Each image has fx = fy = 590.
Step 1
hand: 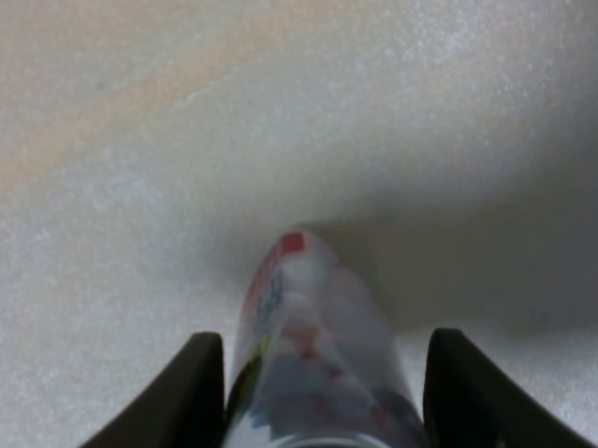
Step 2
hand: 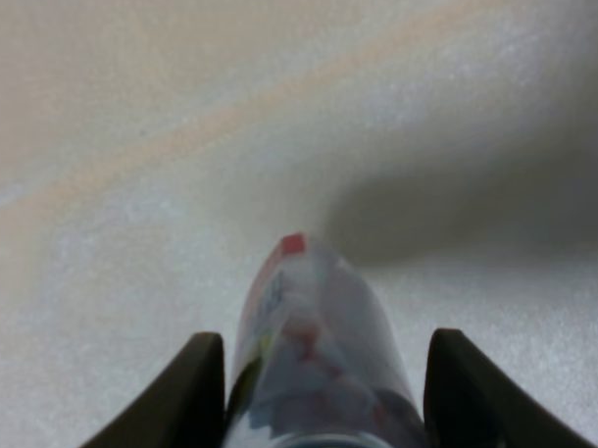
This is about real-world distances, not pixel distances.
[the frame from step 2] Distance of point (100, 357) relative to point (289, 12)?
roughly 4.5 inches
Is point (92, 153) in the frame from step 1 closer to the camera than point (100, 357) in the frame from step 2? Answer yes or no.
yes
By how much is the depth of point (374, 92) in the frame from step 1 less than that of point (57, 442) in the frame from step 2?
2.2 inches
